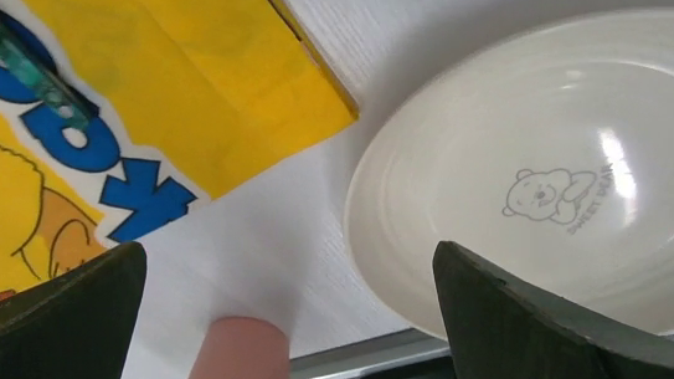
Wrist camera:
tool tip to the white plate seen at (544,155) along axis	6.6 centimetres.
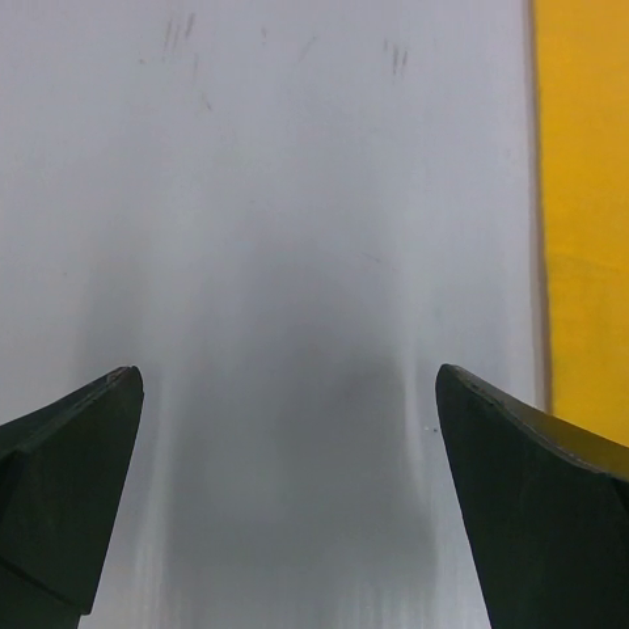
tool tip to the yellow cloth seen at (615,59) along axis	12.6 centimetres.
